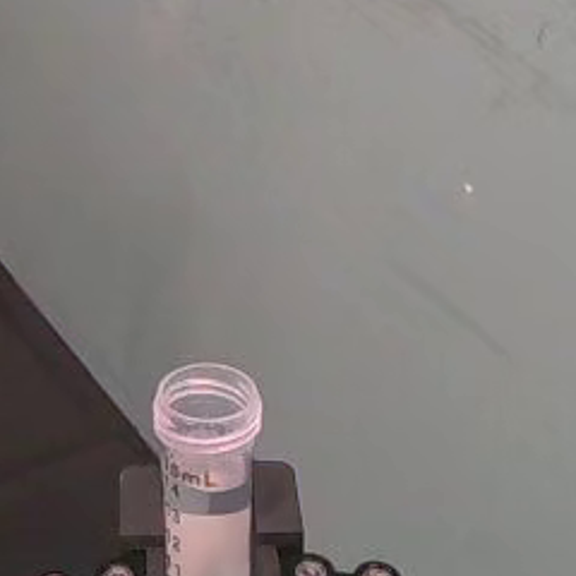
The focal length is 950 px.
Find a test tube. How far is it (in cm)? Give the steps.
Pixel: (207, 411)
Edge pixels: (166, 525), (250, 525)
Size in pixels = 250 - 166 = 84 px
Actual size ~ 1.3 cm
Distance from the camera = focal length * actual size / size in pixels = 950 * 1.3 / 84 = 14.7 cm
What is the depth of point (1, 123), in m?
1.09
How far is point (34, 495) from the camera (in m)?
0.40
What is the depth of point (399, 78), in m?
0.73
